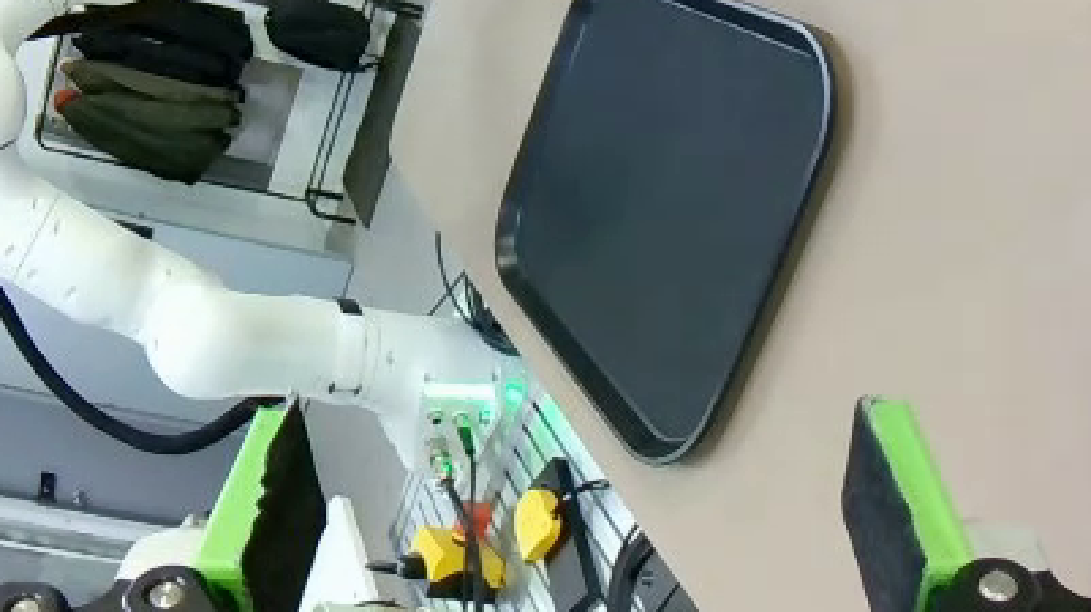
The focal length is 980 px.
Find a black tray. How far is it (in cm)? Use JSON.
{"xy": [667, 172], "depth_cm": 61.5}
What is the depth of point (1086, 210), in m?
0.344
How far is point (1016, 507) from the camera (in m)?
0.340
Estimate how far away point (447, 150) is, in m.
0.987
